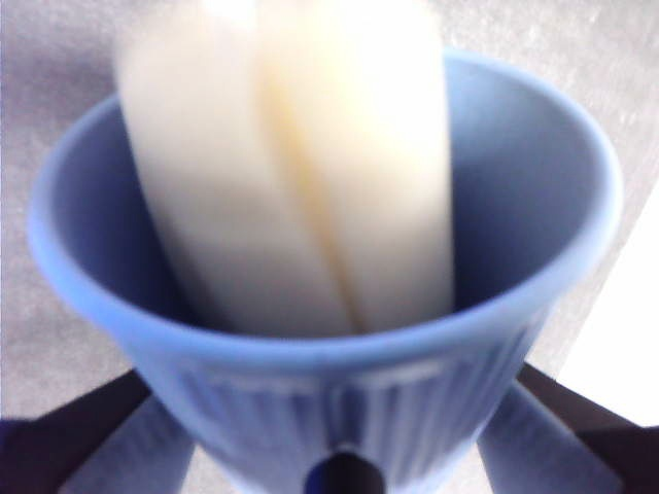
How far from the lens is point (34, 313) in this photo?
0.156 metres

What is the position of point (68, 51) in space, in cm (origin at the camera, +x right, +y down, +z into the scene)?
(-7.4, -5.3, 12.8)

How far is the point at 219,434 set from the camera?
68mm

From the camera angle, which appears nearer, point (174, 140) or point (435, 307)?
point (174, 140)

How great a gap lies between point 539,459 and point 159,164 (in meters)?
0.088

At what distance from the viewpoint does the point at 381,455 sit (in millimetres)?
67

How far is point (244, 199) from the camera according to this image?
10.2 centimetres

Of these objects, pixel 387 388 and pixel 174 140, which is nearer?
pixel 387 388

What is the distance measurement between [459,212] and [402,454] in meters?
0.058

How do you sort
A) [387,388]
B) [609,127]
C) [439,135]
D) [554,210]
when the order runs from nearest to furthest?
[387,388] → [554,210] → [439,135] → [609,127]

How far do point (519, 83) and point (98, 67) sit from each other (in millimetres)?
116

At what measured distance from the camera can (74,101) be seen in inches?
5.30

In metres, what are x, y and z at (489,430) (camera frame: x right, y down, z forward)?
(0.032, 0.039, 0.097)

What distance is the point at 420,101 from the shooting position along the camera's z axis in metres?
0.101

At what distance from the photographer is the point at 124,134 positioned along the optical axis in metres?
0.087

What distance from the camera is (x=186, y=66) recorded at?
3.69 inches
